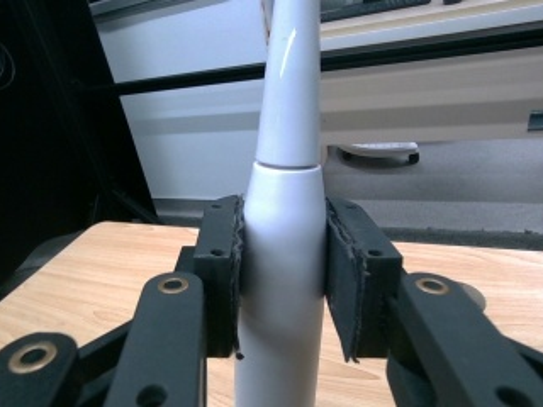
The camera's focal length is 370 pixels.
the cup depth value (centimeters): Not found.
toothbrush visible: Yes.
